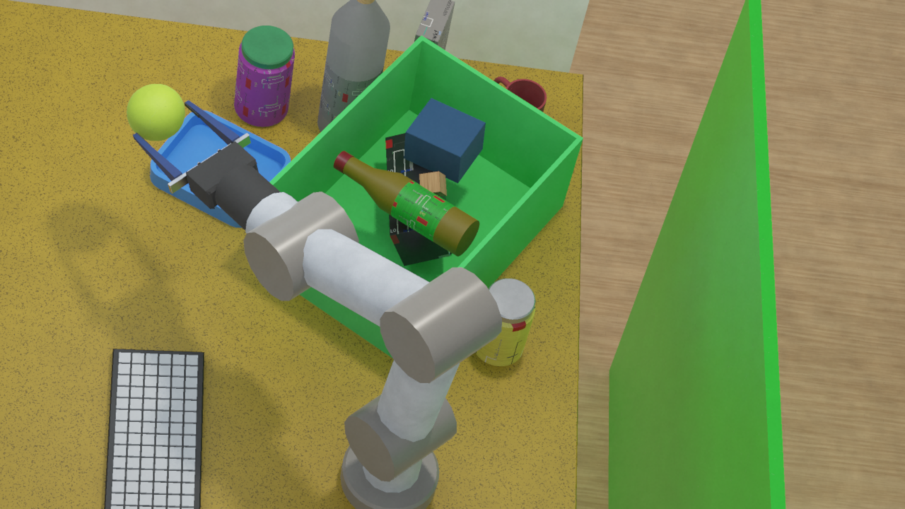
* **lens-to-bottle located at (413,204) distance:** 3.10 meters
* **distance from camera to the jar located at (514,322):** 3.06 meters
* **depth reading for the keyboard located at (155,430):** 3.00 meters
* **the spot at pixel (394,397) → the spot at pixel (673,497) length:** 0.83 meters
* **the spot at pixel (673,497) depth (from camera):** 3.46 meters
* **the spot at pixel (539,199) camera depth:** 3.19 meters
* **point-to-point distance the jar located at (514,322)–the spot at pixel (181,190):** 0.56 meters
